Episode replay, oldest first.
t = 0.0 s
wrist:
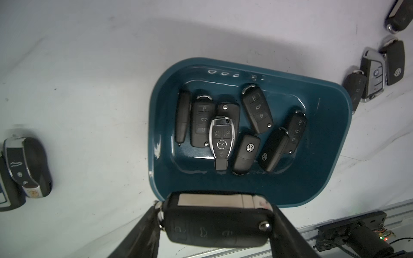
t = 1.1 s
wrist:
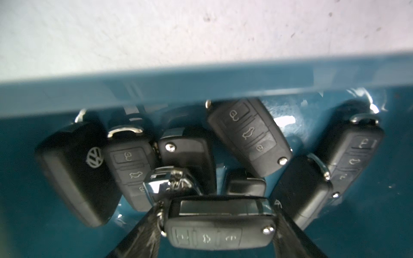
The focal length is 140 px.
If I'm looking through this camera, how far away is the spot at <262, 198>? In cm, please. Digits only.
8.3
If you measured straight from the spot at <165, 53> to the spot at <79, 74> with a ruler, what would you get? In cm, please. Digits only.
5.0
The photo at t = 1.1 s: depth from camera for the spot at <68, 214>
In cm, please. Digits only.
9.2
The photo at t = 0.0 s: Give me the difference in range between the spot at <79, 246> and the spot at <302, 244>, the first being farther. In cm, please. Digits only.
17.5
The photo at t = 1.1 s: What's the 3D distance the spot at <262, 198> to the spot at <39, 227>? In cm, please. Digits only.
12.3
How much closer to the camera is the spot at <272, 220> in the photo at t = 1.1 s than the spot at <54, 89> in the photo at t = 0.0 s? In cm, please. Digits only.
9.1
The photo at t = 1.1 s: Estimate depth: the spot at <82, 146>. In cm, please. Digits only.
7.8
